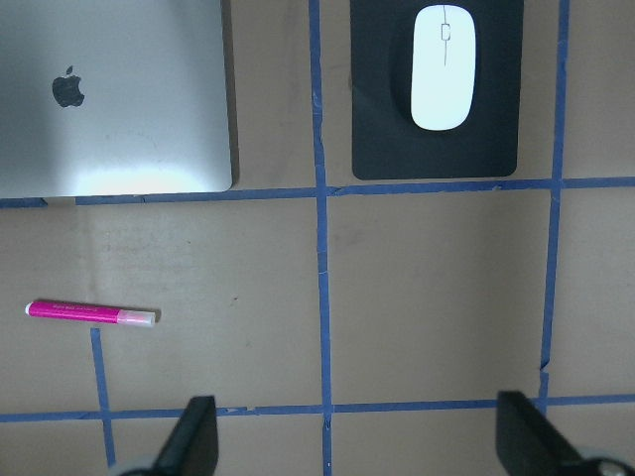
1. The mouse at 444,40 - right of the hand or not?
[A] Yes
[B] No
A
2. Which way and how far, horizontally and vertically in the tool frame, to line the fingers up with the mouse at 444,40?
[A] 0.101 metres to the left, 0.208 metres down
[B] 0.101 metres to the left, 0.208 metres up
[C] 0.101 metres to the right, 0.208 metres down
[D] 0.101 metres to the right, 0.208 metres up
D
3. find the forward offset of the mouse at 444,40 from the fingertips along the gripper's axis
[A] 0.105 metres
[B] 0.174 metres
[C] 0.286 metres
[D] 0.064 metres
C
